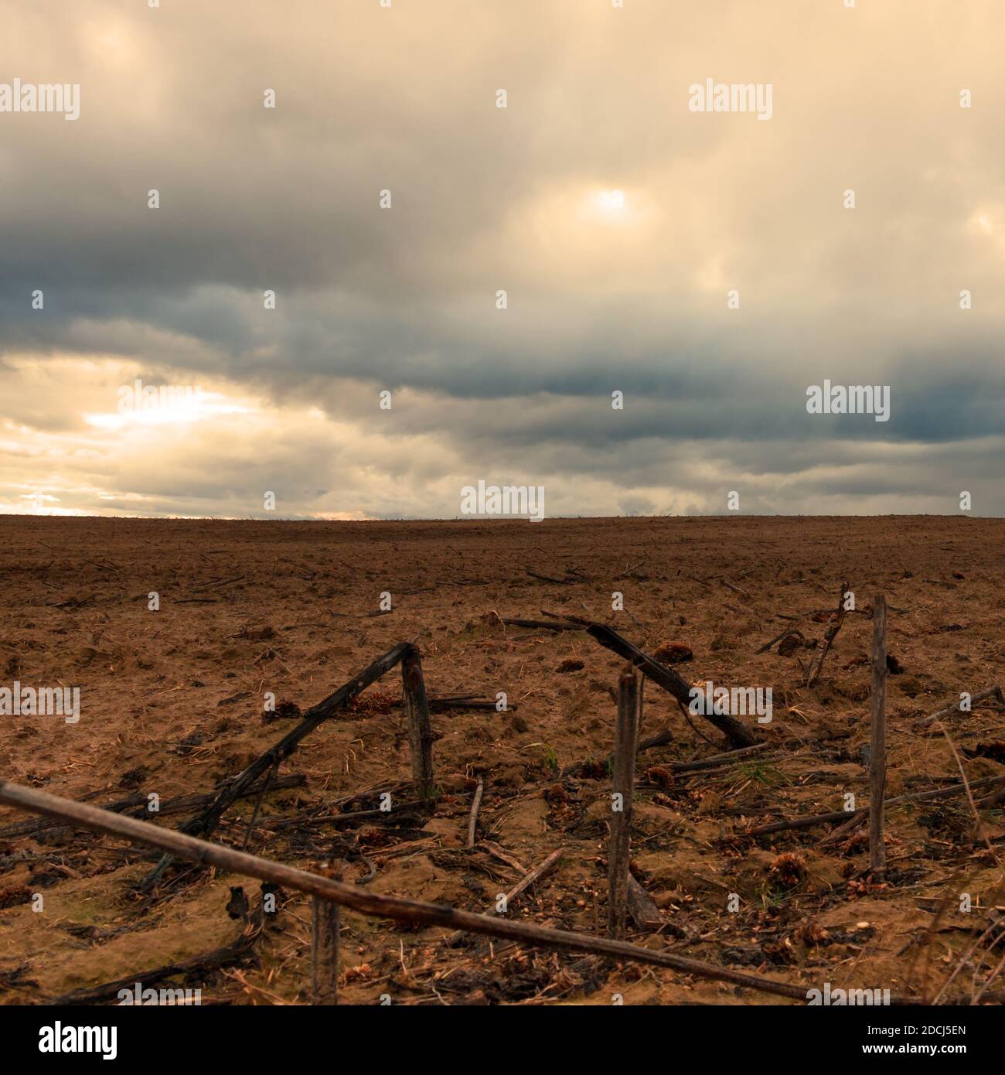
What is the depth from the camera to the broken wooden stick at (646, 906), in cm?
484.4
